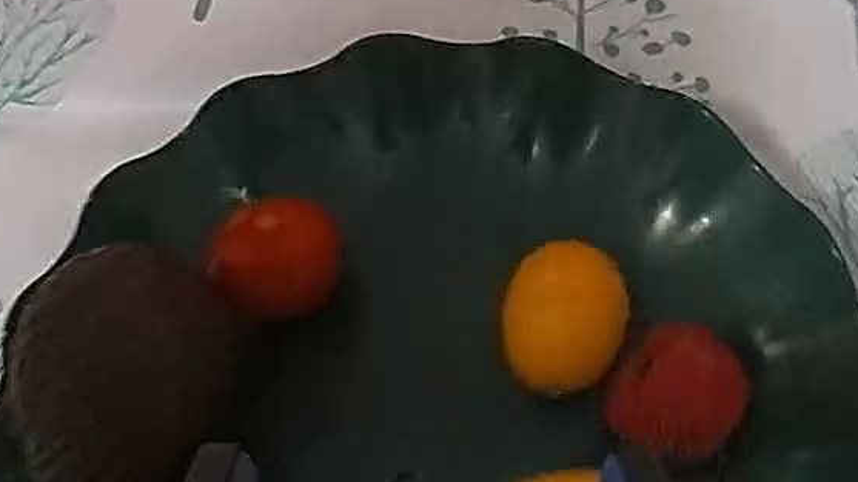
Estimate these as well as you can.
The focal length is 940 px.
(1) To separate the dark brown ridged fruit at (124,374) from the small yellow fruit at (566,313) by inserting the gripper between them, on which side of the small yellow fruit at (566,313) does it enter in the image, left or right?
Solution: left
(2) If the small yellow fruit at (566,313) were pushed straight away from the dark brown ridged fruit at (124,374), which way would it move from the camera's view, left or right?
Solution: right
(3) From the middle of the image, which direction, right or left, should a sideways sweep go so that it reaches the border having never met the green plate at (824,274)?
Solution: left
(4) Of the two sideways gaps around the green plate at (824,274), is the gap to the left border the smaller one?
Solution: no
